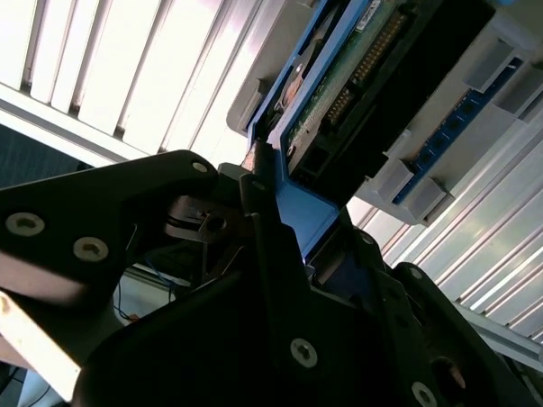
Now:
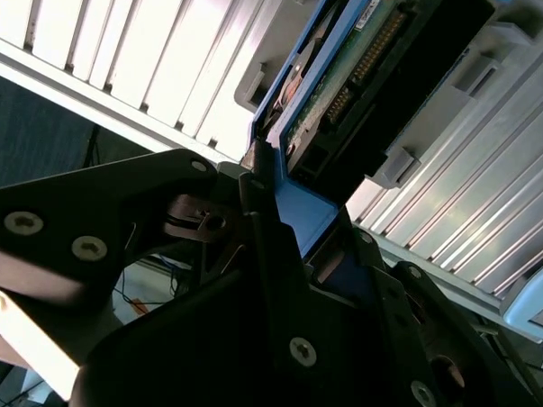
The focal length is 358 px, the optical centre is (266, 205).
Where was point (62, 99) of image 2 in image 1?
[21, 123]
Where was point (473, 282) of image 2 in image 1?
[507, 325]
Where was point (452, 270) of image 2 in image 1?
[484, 312]
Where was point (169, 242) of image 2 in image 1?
on the gripper
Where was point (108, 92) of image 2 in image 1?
[76, 114]
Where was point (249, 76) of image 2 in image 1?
[245, 94]
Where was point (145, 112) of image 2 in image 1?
[120, 138]
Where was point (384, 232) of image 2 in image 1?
hidden
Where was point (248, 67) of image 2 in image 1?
[244, 83]
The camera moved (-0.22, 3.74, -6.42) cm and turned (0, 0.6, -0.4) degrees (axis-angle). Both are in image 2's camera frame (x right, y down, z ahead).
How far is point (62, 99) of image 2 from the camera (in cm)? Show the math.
Same point in image 1: (21, 123)
Lens distortion: small
With the camera's turn undone = (21, 123) rotated by (0, -0.6, 0.4) degrees = (16, 121)
Shift in x = 16 − 62 = -46 px
Pixels from centre = 16 − 266 = -250 px
Depth = (focal length × move right − pixels from centre × move ahead) ÷ shift = (358 × (-0.22) − (-250) × (-6.42)) ÷ (-46) = (-78.76 − 1605) ÷ (-46) = -1683.76 ÷ (-46) = 36.6 cm
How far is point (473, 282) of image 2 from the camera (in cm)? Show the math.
Same point in image 1: (507, 325)
Lens distortion: small
With the camera's turn undone = (507, 325) rotated by (0, -0.6, 0.4) degrees = (501, 326)
Shift in y = 326 − 282 = 44 px
Pixels from centre = 326 − 205 = 121 px
Depth = (focal length × move down − pixels from centre × move ahead) ÷ shift = (358 × 3.74 − 121 × (-6.42)) ÷ 44 = (1338.92 − (-776.82)) ÷ 44 = 2115.74 ÷ 44 = 48.1 cm
